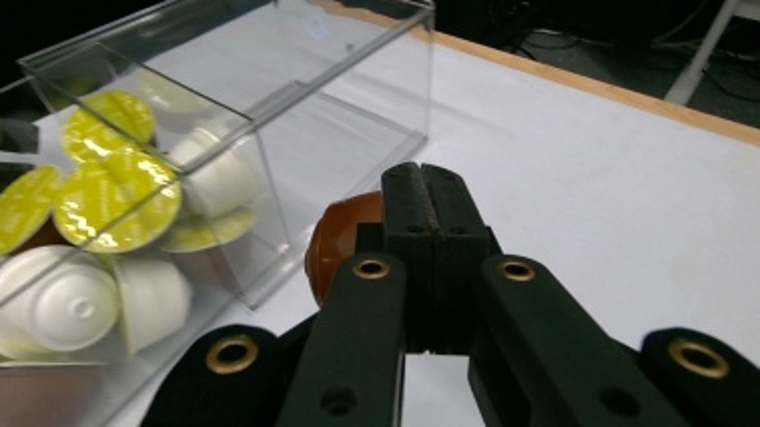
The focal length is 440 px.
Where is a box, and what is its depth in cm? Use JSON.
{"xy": [181, 135], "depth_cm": 24.3}
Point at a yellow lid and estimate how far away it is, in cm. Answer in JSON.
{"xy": [109, 189], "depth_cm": 20.2}
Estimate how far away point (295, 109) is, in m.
0.207
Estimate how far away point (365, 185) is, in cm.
29.9
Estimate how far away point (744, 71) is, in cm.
157.7
